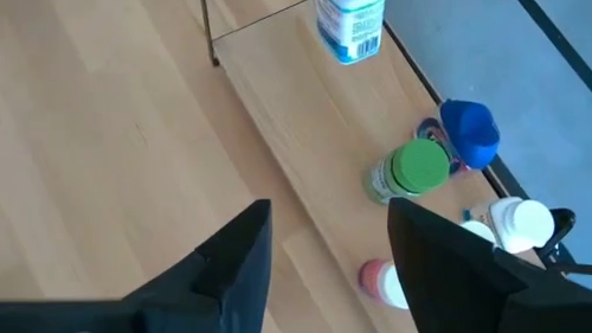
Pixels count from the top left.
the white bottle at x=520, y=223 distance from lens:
339 mm
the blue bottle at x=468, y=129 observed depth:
349 mm
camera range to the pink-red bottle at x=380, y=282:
342 mm
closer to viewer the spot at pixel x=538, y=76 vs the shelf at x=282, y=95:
the shelf at x=282, y=95
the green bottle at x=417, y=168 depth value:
329 mm
